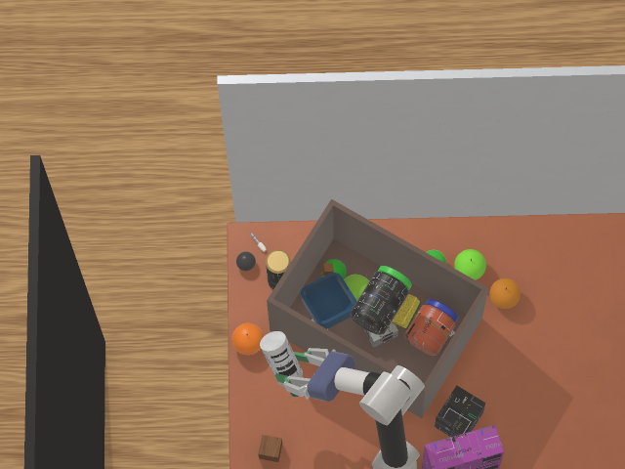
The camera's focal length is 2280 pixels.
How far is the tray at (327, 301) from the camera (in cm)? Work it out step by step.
Actual size ≈ 10.1 cm
Edges: (309, 312), (349, 289)
Size in pixels = √((349 − 309)² + (312 − 289)²) = 46 px
Depth = focal length × actual size ÷ size in pixels = 2280 × 10.1 ÷ 46 = 500.6 cm
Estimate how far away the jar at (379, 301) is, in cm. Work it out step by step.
Actual size ≈ 13.6 cm
Edges: (364, 327), (398, 271)
Size in pixels = √((398 − 364)² + (327 − 271)²) = 66 px
Depth = focal length × actual size ÷ size in pixels = 2280 × 13.6 ÷ 66 = 469.8 cm
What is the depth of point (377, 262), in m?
4.971
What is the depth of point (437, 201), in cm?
568.3
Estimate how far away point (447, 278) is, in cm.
479.6
